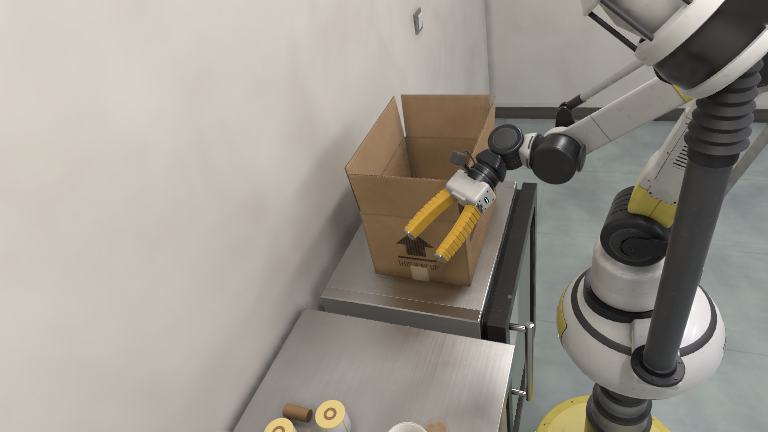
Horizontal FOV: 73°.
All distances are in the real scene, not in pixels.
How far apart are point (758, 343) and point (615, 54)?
189.8 cm

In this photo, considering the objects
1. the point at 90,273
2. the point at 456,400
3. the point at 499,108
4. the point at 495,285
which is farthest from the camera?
the point at 499,108

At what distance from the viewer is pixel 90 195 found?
0.81m

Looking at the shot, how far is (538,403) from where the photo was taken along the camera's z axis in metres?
2.02

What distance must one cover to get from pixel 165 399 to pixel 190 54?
66.7 cm

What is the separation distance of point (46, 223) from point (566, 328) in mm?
1008

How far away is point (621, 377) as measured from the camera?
1.05 meters

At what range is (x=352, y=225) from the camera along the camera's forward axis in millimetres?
1724

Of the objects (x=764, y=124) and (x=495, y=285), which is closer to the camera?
(x=495, y=285)

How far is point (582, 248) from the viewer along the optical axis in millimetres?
2616

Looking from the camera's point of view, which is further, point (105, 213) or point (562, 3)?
point (562, 3)

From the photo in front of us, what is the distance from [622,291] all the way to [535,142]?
0.34 m

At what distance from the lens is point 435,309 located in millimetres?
1344

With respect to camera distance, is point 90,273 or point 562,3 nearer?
point 90,273

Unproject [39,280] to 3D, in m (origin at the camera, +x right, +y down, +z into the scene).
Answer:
(-0.500, 0.094, 0.748)

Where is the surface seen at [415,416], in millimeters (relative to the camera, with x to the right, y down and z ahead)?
(69, 441, 1134)

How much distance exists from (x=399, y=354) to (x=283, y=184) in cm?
51.7

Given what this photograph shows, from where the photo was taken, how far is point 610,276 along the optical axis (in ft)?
3.33

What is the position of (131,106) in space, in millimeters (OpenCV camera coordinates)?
(-426, -185, 869)

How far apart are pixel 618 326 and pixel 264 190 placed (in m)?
0.84

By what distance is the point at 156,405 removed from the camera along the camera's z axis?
0.98m

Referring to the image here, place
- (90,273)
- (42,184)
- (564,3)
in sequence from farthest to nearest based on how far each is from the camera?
1. (564,3)
2. (90,273)
3. (42,184)

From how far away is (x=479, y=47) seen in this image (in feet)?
10.63
